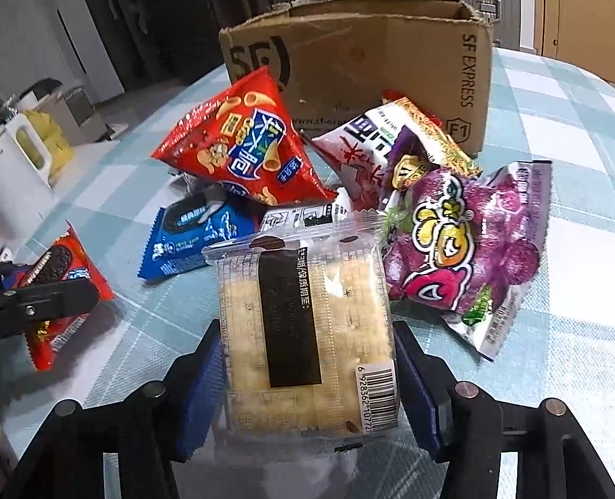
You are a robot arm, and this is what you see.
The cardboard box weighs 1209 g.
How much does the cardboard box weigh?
The cardboard box weighs 1209 g.

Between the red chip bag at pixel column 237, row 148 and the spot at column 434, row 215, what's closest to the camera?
Closer: the spot at column 434, row 215

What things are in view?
Several colourful snack packets, a clear-wrapped pale snack, a cardboard box, a checked table surface and black gripper parts.

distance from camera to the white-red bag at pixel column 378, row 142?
It's roughly 156 millimeters from the lens.

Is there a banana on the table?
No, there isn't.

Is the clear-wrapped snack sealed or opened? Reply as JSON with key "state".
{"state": "sealed"}

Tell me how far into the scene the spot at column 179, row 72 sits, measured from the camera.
About 2273 millimeters from the camera.

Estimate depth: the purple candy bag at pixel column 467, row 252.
The camera is 113 millimeters from the purple candy bag at pixel column 467, row 252.

